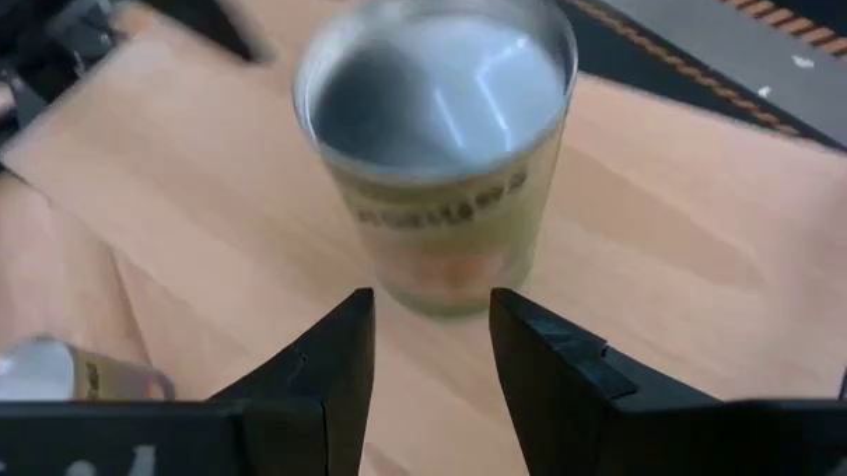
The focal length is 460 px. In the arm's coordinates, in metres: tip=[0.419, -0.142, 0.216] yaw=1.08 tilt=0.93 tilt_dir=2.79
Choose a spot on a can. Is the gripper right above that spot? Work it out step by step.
Can: at (42, 370)
Where the gripper would land: (459, 375)
Gap right in the picture ~ -0.237 m
Gap up in the picture ~ 0.023 m
Picture right, in the arm's axes = (cos(yaw), sin(yaw)) = (cos(1.08), sin(1.08)) = (0.471, 0.882)
Picture up, in the arm's axes = (-sin(yaw), cos(yaw)) = (-0.882, 0.471)
Move = gap right * picture right + gap up * picture up = -0.237 * (0.471, 0.882) + 0.023 * (-0.882, 0.471) = (-0.132, -0.198) m
Target = tip + move = (0.419, -0.142) + (-0.132, -0.198) = (0.287, -0.340) m
Distance to move = sqrt((-0.132)**2 + (-0.198)**2) = 0.238 m
Lined up (within 0.02 m)? 0.238 >= 0.02, so no
